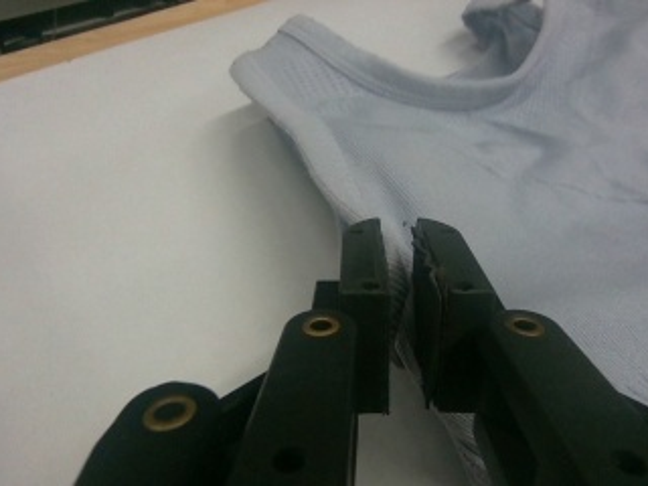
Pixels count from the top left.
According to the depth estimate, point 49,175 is 234mm from the camera.
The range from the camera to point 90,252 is 197mm.
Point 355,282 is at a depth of 83mm.
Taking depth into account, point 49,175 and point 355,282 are 215mm apart.
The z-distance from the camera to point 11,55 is 374mm.
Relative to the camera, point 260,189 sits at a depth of 219mm.
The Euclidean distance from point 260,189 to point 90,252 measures 79mm.
